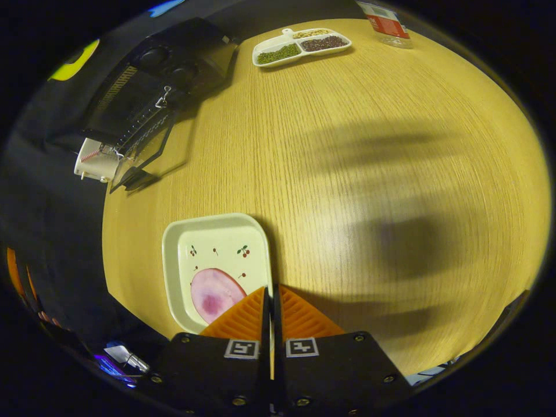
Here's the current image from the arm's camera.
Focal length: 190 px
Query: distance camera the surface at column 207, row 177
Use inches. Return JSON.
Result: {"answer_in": 8.0}
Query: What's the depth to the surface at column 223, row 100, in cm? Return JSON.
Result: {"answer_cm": 22.6}
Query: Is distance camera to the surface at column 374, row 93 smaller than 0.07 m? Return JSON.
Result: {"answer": false}
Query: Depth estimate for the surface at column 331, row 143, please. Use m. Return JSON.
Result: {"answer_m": 0.144}
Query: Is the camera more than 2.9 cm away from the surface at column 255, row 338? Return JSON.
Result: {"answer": true}
